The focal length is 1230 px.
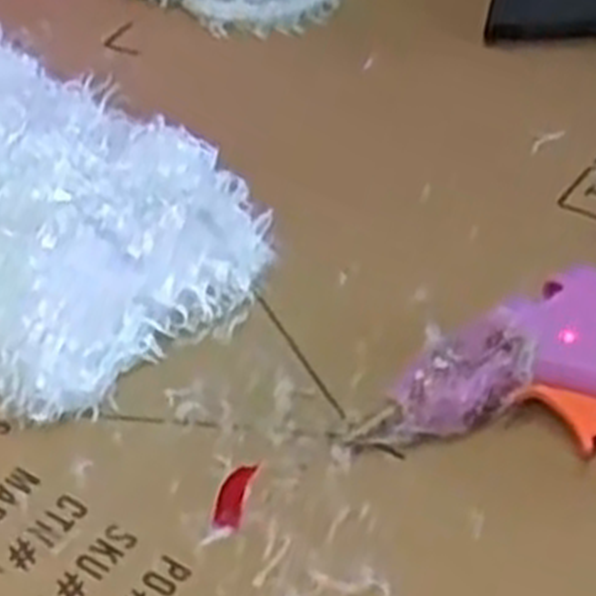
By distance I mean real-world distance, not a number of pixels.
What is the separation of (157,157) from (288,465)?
0.161 metres

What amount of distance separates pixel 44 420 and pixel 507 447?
0.581 ft

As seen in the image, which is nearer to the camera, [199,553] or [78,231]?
[199,553]

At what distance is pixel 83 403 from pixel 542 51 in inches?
13.60

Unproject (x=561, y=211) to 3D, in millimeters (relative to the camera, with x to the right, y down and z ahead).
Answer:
(120, -39, 574)

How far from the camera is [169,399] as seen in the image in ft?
1.589

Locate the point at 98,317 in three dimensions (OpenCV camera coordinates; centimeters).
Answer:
(-8.0, 0.8, 49.0)

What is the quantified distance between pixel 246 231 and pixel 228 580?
16.8cm

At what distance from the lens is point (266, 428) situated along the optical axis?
47.4 cm

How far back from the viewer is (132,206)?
50.4cm

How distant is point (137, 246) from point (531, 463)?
17.6 cm

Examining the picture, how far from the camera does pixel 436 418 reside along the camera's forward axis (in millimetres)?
462

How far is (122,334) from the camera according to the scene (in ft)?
1.629

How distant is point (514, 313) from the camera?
48.0cm

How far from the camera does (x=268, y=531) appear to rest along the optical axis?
0.437m

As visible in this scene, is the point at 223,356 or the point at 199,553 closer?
the point at 199,553

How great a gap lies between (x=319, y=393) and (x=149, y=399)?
68 mm

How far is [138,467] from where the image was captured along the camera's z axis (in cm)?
46.0

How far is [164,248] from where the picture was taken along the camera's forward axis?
1.667ft

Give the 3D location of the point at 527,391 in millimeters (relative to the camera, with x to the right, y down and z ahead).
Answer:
(86, 35, 471)
